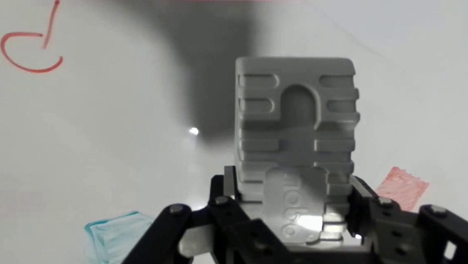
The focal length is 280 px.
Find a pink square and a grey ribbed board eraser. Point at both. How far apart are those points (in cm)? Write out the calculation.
Pink square: at (401, 187), depth ≈ 32.2 cm
Grey ribbed board eraser: at (297, 93), depth ≈ 13.2 cm
Gap in the image plane ≈ 17.8 cm
Depth gap = 32.2 − 13.2 = 19.0 cm
Total distance = √(gap in the image plane² + depth gap²) = √(17.8² + 19.0²) = 26.0 cm
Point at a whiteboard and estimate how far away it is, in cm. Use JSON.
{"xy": [88, 154], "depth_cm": 24.5}
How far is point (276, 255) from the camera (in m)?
0.083
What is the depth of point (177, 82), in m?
0.242
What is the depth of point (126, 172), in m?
0.257
